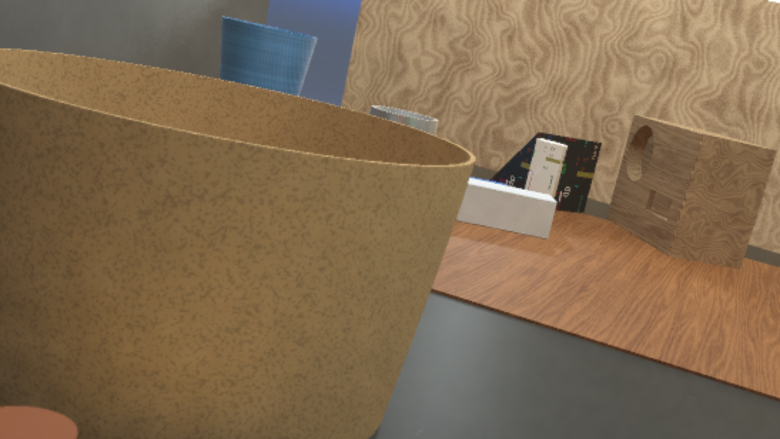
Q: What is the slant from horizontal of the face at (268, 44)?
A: 83 degrees
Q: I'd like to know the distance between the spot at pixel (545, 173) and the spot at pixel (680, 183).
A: 11.5 cm
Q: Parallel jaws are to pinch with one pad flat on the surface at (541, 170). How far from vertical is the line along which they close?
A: 90 degrees
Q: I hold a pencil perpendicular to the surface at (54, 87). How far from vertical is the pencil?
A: 85 degrees
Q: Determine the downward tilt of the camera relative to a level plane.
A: 11 degrees
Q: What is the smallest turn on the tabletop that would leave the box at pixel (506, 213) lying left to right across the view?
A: 0 degrees
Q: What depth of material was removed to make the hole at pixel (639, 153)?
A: 1.6 cm
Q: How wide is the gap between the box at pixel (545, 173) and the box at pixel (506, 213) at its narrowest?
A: 6.6 cm
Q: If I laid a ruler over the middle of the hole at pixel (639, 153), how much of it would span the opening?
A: 5.2 cm
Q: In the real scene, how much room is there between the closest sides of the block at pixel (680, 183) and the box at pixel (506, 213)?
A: 11.1 cm
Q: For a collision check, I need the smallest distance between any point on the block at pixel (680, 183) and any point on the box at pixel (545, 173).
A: 8.1 cm
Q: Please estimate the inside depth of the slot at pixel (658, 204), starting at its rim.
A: 0.5 cm
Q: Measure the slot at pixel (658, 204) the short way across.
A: 1.9 cm
